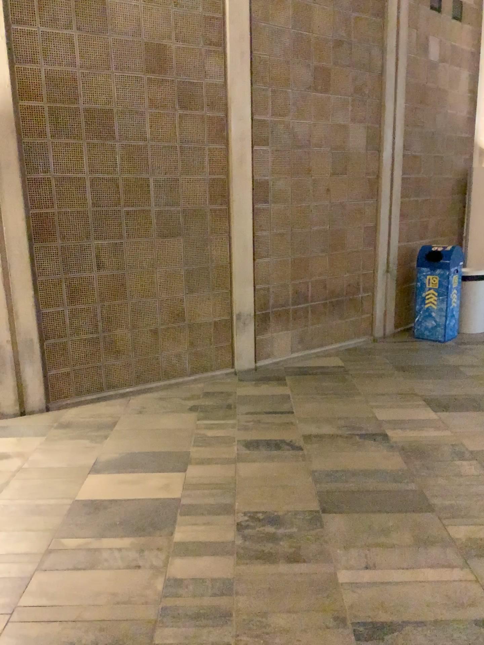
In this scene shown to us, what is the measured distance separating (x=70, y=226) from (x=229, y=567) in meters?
2.81

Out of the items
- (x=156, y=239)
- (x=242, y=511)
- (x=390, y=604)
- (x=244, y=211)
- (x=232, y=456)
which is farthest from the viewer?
(x=244, y=211)

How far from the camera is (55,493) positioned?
3059 millimetres

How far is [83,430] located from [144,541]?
4.79ft

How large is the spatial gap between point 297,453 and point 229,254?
2048 mm

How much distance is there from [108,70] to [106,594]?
3555 millimetres

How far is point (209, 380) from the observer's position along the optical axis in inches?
191

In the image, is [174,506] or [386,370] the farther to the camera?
[386,370]

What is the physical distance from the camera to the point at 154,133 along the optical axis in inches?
170

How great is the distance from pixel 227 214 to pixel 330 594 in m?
3.32

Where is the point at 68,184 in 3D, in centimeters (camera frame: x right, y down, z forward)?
(-132, -100, 407)

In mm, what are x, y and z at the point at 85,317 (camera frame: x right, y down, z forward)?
(-1257, 17, 4328)

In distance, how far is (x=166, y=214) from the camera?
450 centimetres

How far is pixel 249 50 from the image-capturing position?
182 inches

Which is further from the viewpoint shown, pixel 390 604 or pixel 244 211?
pixel 244 211

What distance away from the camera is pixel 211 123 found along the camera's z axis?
4.55 meters

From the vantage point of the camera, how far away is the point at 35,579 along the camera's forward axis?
7.77ft

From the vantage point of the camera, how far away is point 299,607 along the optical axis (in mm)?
2172

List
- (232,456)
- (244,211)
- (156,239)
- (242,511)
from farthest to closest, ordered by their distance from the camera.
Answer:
(244,211), (156,239), (232,456), (242,511)

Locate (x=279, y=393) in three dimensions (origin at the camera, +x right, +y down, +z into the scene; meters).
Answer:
(0.33, 0.66, 4.55)

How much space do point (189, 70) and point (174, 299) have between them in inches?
74.6

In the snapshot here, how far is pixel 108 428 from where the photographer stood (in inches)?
154
